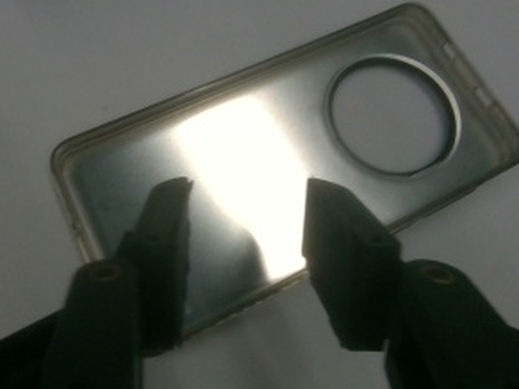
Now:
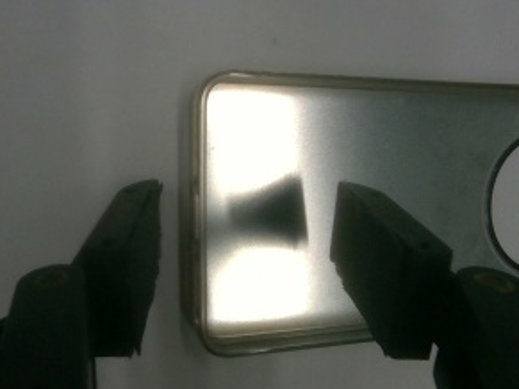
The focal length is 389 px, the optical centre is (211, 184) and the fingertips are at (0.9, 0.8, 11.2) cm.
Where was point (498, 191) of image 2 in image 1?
[343, 126]
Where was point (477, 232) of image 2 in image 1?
[343, 163]
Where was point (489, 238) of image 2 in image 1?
[358, 163]
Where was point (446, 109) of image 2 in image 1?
[261, 88]
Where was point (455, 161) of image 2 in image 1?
[295, 119]
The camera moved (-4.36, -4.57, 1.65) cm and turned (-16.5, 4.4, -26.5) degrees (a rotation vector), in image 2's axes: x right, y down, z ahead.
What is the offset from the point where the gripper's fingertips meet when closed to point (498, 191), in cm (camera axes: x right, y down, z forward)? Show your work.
Match in image 1: (343, 126)
Lens distortion: small
With the camera's turn undone = (343, 126) rotated by (16.5, -4.4, 26.5) degrees = (357, 74)
Shift in x = 357 - 498 = -141 px
Pixels from centre = 357 - 211 = 146 px
Depth = (focal length · move right - pixels from centre · move ahead) / shift = (389 · (-4.36) - 146 · 1.65) / (-141) = (-1696.04 - 240.9) / (-141) = -1936.94 / (-141) = 13.7 cm
Right of the camera = (x - centre x) · depth / focal length = (498 - 211) · 13.7 / 389 = 10.1 cm
Down from the camera = (y - centre y) · depth / focal length = (191 - 184) · 13.7 / 389 = 0.2 cm
From the fingertips = (right, down, depth) - fingertips = (10.1, 0.2, 13.7) - (0.9, 0.8, 11.2) = (9.2, -0.6, 2.5) cm
Between the fingers? no
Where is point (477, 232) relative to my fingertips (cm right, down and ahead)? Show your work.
Match in image 1: (343, 163)
Lens distortion: small
With the camera's turn undone = (343, 163) rotated by (16.5, -4.4, 26.5) degrees = (336, 109)
Shift in x = 336 - 477 = -141 px
Pixels from centre = 336 - 211 = 125 px
Depth = (focal length · move right - pixels from centre · move ahead) / shift = (389 · (-4.36) - 125 · 1.65) / (-141) = (-1696.04 - 206.25) / (-141) = -1902.29 / (-141) = 13.5 cm
Right of the camera = (x - centre x) · depth / focal length = (477 - 211) · 13.5 / 389 = 9.2 cm
Down from the camera = (y - centre y) · depth / focal length = (232 - 184) · 13.5 / 389 = 1.7 cm
From the fingertips = (right, down, depth) - fingertips = (9.2, 1.7, 13.5) - (0.9, 0.8, 11.2) = (8.3, 0.9, 2.3) cm
Between the fingers? no
